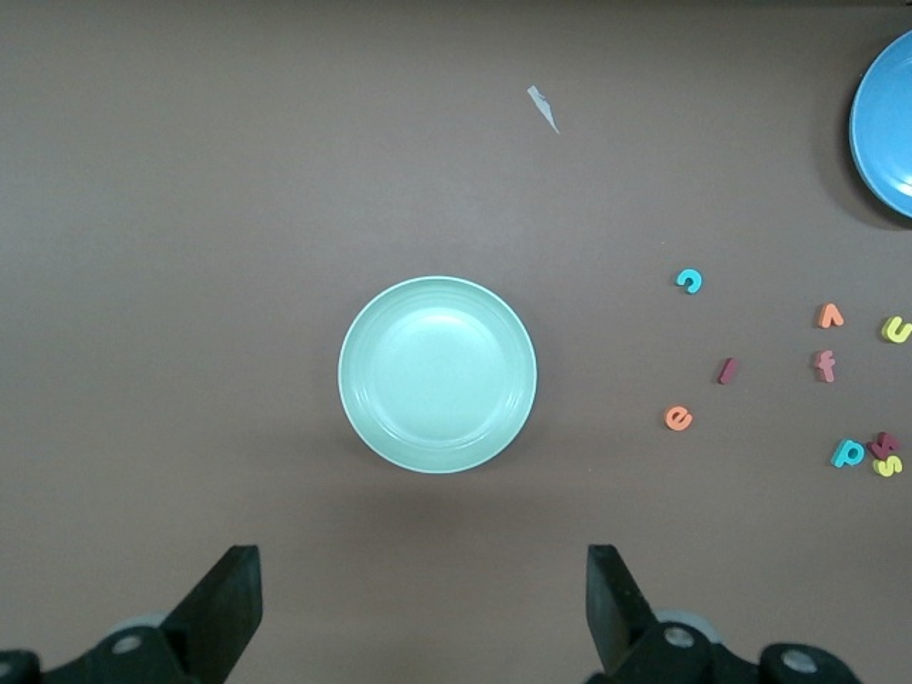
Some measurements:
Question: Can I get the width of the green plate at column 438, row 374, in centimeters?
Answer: 19.7 cm

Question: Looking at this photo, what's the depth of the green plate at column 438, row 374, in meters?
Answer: 0.566 m

